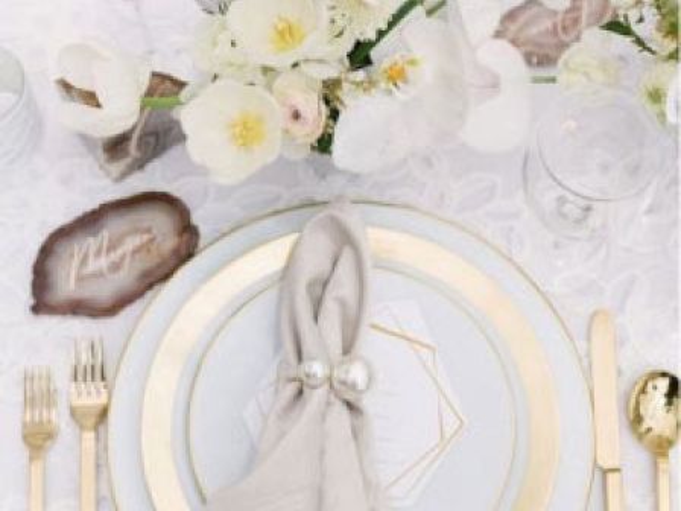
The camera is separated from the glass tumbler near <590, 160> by 119.4 centimetres.
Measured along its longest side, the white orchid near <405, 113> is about 10.2 centimetres.
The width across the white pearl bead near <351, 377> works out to 2.6 centimetres.
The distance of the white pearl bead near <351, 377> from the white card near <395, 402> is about 5.6 centimetres.
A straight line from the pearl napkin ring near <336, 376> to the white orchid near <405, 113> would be 17.5 centimetres long.
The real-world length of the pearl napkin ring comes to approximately 4.8 centimetres.
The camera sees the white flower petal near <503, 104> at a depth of 110.3 centimetres.
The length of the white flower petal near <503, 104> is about 6.8 centimetres.
